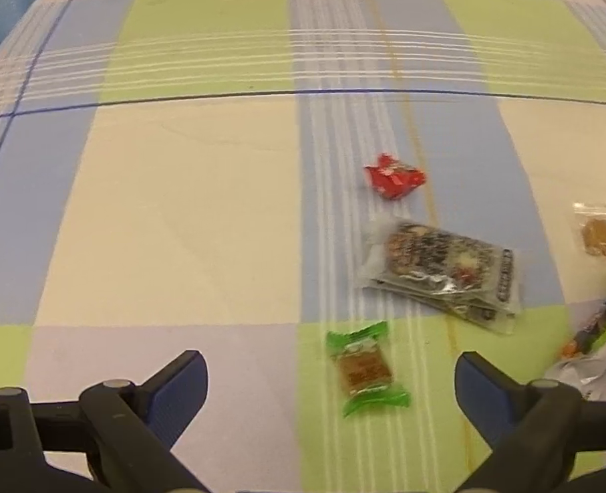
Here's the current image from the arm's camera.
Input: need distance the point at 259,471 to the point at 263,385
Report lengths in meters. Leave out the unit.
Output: 0.042
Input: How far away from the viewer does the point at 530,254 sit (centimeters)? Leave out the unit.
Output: 26.8
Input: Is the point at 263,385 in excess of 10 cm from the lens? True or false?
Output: true
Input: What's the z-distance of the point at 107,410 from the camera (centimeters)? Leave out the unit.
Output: 8.7
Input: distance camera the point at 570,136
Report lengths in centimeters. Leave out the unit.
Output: 32.2
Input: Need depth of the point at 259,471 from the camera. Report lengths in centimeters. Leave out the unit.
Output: 20.8
